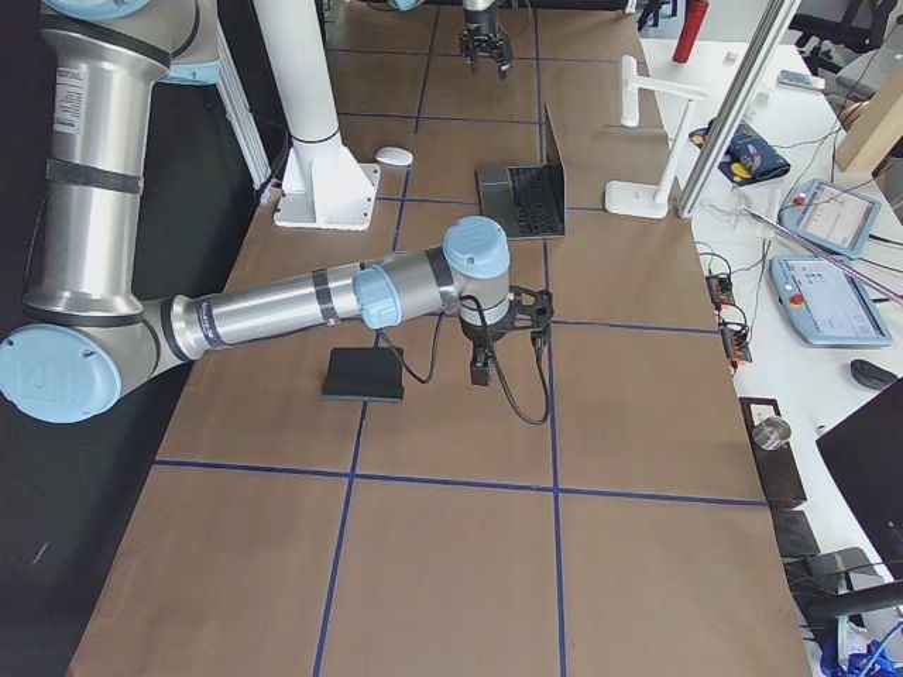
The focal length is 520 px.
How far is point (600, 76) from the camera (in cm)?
187.7
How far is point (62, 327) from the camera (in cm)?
55.0
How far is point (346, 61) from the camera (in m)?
1.910
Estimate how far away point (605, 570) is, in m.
0.925
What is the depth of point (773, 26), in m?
1.023
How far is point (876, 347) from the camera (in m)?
1.310
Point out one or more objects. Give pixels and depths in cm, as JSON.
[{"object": "red bottle", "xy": [693, 20], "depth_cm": 200.4}, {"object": "black computer mouse", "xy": [864, 373], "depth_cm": 125.0}, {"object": "blue space pattern pouch", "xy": [748, 155], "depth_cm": 172.4}, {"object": "white desk lamp", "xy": [635, 199], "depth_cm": 144.7}, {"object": "aluminium frame post", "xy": [776, 23], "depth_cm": 101.7}, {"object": "metal cup", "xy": [773, 432], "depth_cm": 108.6}]
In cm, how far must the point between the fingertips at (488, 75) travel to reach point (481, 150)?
28.6
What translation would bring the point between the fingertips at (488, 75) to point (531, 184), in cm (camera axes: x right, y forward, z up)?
13.5, 16.2, -23.7
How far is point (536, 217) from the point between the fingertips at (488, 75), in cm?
38.7
